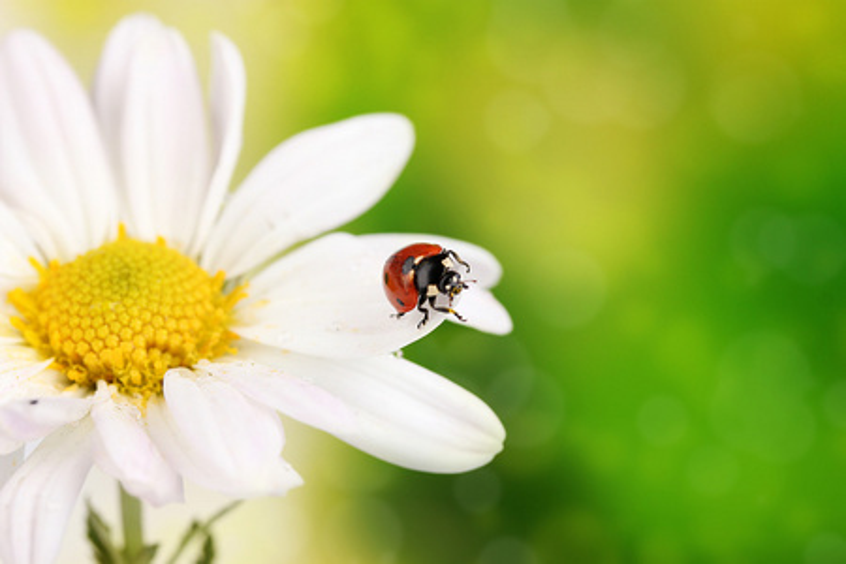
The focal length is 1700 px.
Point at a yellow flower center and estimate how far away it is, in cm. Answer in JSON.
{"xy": [126, 314], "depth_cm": 13.0}
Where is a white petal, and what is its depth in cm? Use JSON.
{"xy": [401, 410], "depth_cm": 12.3}
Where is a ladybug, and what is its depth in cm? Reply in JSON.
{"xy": [423, 279], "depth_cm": 12.1}
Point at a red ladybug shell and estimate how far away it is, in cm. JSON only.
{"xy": [405, 275], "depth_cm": 12.1}
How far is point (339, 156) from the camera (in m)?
0.143
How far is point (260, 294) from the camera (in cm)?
13.7
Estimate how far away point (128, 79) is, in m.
0.146
